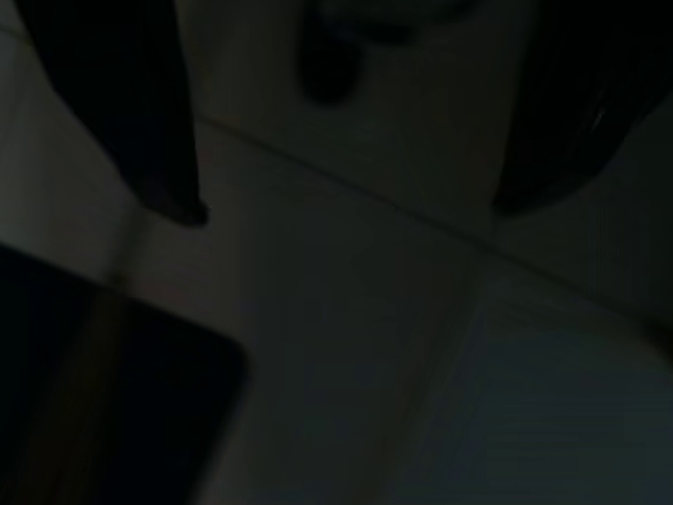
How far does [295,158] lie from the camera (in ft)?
2.12

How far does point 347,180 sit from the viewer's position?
0.66 m

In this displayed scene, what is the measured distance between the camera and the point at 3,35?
621 mm

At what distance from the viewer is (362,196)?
26.21 inches
